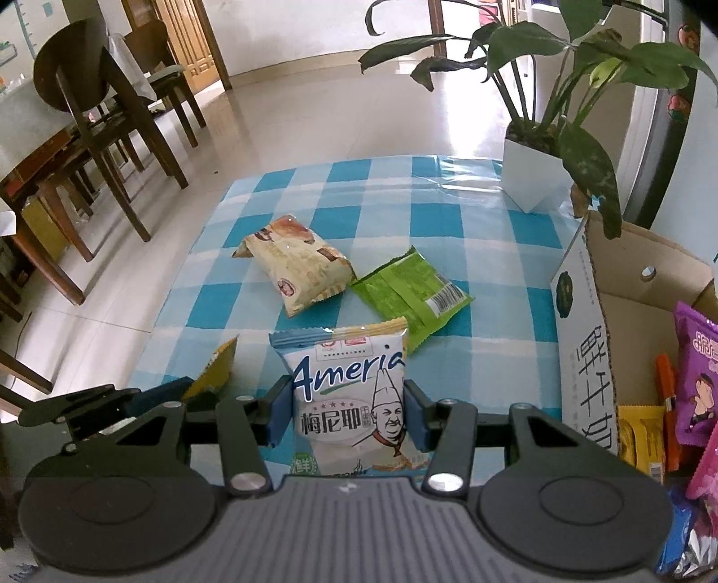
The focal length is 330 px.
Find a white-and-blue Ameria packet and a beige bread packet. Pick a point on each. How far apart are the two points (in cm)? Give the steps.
White-and-blue Ameria packet: pixel (348, 390), depth: about 13.0 cm
Beige bread packet: pixel (296, 265), depth: about 26.7 cm
Difference across the image: about 7.9 cm
Depth difference = 26.7 - 13.0 = 13.7 cm
Distance = sqrt(difference across the image^2 + depth difference^2) = sqrt(7.9^2 + 13.7^2) = 15.8 cm
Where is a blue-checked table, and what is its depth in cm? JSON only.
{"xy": [395, 197], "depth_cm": 36.4}
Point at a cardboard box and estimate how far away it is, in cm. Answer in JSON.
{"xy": [628, 305], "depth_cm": 23.0}
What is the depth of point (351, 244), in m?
0.330
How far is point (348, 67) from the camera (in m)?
1.919
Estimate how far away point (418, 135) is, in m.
1.107
